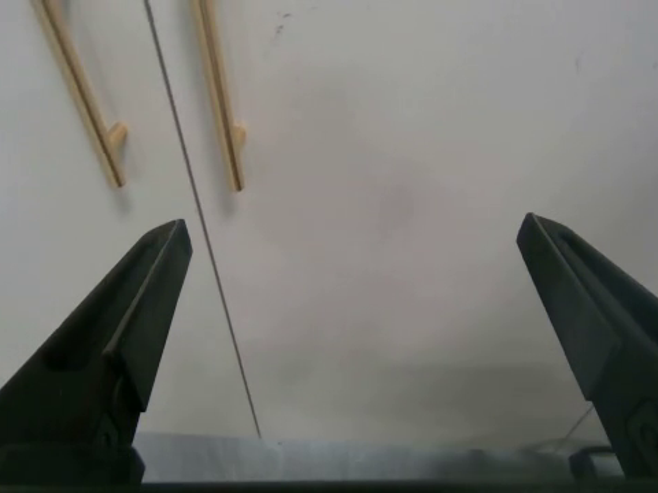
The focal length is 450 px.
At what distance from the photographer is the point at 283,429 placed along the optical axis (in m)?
0.598

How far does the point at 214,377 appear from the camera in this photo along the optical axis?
1.660 feet

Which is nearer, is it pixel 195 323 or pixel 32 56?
pixel 32 56

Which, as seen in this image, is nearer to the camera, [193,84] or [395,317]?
[193,84]

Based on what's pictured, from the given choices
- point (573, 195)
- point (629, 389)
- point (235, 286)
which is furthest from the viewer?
point (235, 286)

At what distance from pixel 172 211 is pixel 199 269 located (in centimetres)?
6.5

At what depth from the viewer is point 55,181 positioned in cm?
32.0

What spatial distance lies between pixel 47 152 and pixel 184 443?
48.3 cm

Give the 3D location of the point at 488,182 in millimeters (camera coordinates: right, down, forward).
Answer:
(110, -44, 311)

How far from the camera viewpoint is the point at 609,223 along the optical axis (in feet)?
1.092

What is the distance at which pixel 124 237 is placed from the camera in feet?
1.173

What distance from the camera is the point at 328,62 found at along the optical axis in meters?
0.256

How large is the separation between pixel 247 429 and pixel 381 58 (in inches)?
20.35

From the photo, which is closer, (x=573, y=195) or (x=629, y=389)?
(x=629, y=389)

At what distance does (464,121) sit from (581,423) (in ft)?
1.555

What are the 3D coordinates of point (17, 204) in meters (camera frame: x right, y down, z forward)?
(-0.237, -0.032, 0.335)

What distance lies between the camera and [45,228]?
351 millimetres

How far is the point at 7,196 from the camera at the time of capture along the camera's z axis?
330 mm

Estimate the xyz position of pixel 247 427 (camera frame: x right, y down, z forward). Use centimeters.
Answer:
(-11.0, 24.5, 59.9)

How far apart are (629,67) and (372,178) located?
0.161m

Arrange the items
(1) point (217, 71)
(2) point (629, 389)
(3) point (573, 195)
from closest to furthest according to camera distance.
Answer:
(2) point (629, 389)
(1) point (217, 71)
(3) point (573, 195)

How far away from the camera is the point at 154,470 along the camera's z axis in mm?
691

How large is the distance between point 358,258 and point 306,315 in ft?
0.297
